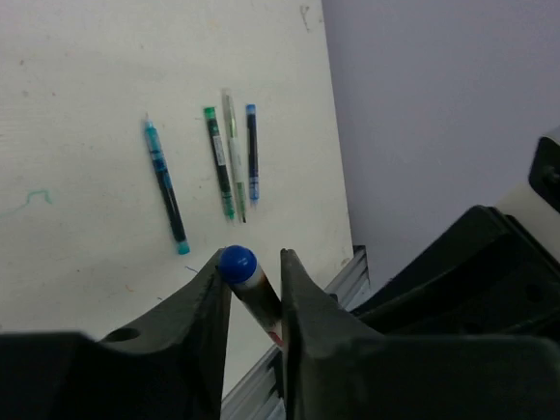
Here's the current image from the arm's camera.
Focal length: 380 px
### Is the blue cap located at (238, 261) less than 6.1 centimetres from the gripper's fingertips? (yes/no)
Yes

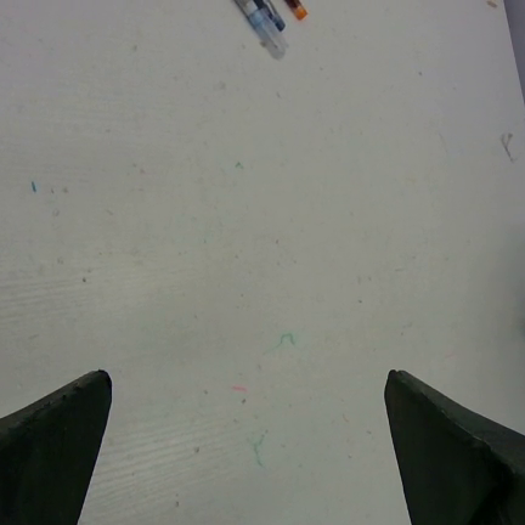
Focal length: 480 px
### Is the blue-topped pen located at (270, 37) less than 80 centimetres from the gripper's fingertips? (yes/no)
Yes

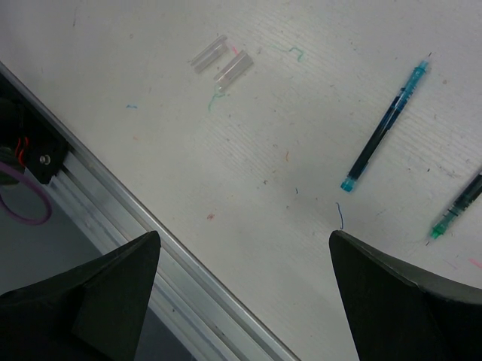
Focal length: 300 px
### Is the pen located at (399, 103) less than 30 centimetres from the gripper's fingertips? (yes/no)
Yes

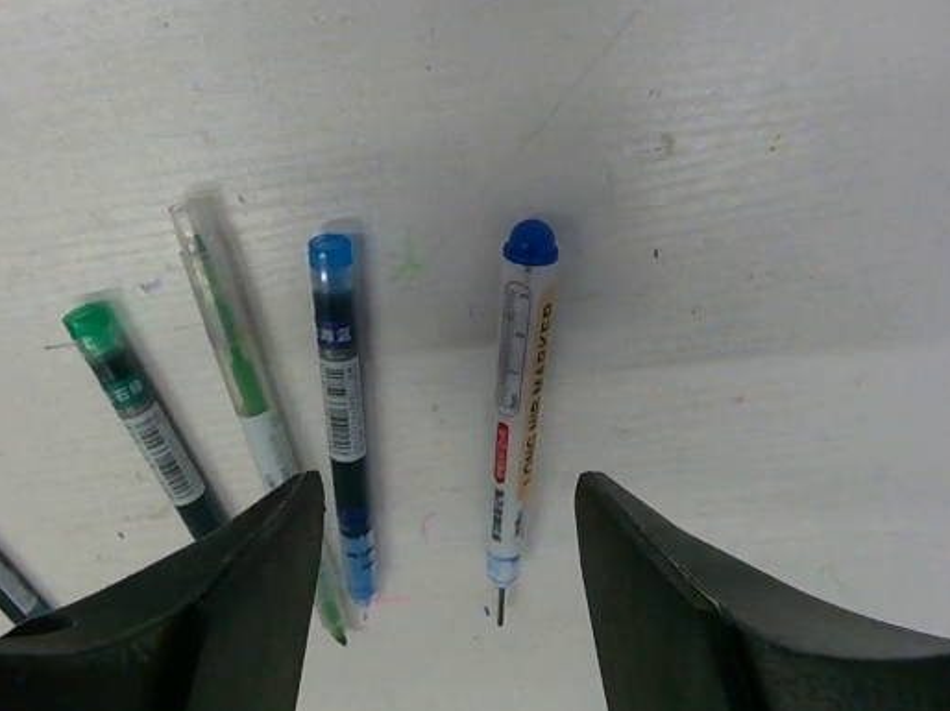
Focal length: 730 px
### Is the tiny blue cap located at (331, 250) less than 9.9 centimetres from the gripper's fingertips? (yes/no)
Yes

